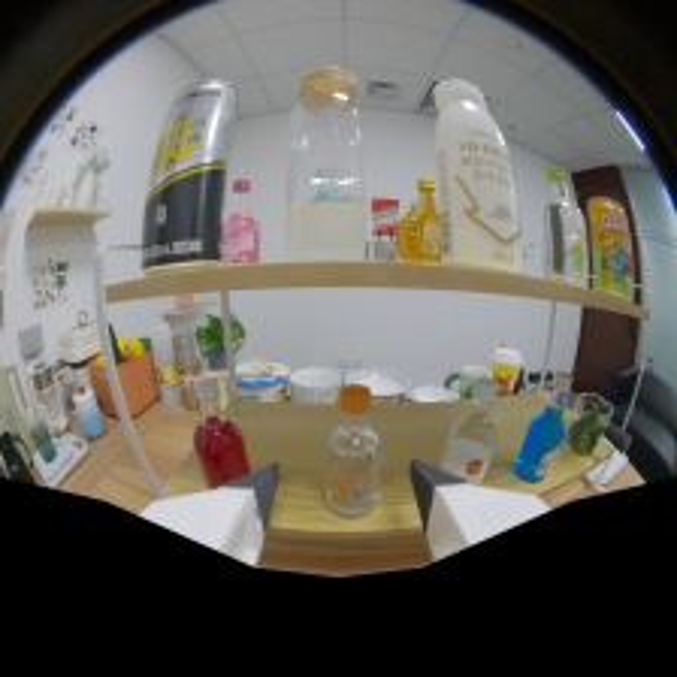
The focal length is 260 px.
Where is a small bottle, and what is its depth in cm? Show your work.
Location: (352, 472)
Endpoints: (327, 450), (379, 450)
Size in pixels = 379 - 327 = 52 px
Physical size ~ 3.2 cm
Depth = focal length * physical size / size in pixels = 260 * 3.2 / 52 = 16.0 cm
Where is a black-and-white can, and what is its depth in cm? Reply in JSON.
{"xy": [188, 176], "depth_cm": 10.8}
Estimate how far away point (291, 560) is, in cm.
23.7
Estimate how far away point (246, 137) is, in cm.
163.6
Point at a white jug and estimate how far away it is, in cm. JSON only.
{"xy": [476, 179], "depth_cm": 10.9}
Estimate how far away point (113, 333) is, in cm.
44.0
